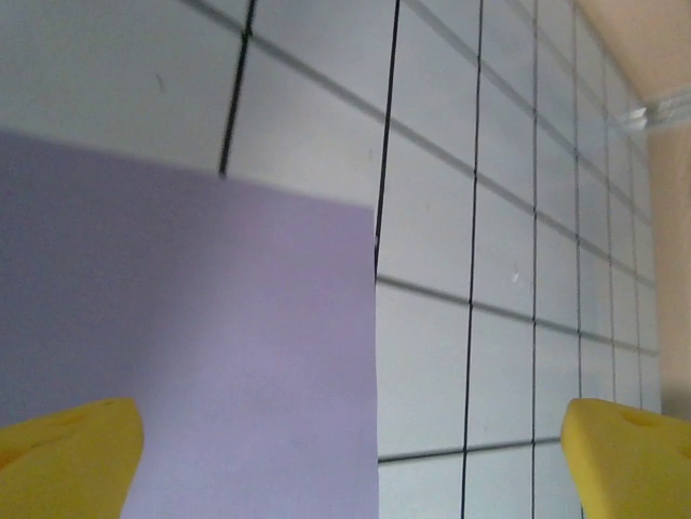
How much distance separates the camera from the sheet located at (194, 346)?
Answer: The sheet located at (194, 346) has a depth from the camera of 17.3 cm.
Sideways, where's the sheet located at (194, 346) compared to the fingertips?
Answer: To line the gripper up with the sheet located at (194, 346), it needs to move 6.2 cm left.
